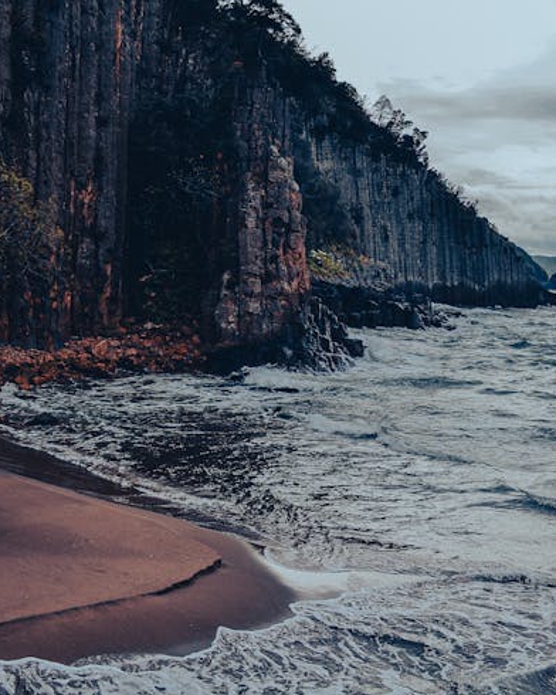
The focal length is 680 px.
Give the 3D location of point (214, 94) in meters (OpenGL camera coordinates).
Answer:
(-2.70, 10.87, -29.75)

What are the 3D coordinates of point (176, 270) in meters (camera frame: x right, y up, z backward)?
(-3.75, 2.85, -25.46)

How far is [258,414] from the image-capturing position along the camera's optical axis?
16.1 meters

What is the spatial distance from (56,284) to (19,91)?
5865 millimetres

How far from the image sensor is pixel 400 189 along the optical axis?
6481 centimetres

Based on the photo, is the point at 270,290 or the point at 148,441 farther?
the point at 270,290

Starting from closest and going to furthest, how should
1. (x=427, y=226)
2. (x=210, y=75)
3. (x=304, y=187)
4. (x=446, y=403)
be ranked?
(x=446, y=403)
(x=210, y=75)
(x=304, y=187)
(x=427, y=226)

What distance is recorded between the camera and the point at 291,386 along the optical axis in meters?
20.7

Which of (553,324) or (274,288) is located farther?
(553,324)

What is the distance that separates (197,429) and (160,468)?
3264mm

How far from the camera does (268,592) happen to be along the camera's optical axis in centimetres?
630

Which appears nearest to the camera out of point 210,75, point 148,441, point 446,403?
point 148,441

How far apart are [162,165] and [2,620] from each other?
23712 mm

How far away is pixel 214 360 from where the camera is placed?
23.0 m

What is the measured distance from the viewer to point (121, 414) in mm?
15121

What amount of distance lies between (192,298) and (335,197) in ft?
104

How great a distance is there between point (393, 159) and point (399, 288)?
40.9 ft

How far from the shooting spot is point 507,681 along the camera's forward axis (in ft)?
16.3

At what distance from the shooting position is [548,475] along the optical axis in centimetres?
1127

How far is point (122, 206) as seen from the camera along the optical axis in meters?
24.8

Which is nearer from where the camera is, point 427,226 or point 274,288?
point 274,288

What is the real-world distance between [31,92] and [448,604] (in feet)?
67.5

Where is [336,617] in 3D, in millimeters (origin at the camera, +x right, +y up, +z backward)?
(516, -2373, -5866)
